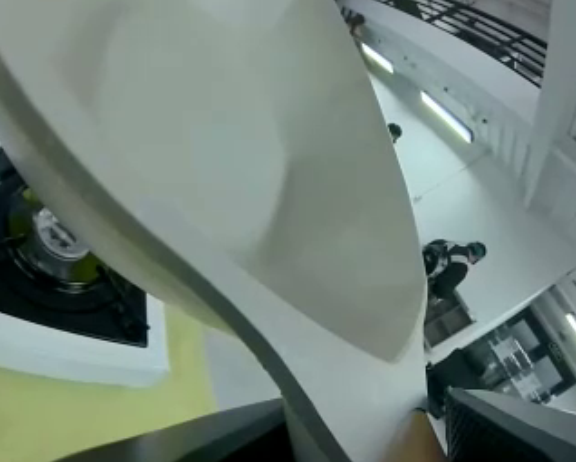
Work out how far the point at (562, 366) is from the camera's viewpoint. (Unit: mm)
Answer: 2838 mm
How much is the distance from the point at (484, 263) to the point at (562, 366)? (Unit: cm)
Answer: 314.5 cm
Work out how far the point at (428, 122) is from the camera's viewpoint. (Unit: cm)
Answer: 379.0 cm
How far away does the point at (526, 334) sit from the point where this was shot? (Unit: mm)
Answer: 3480 mm
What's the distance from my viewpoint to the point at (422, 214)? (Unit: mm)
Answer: 3297 mm
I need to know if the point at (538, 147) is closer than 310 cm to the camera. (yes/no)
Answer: yes
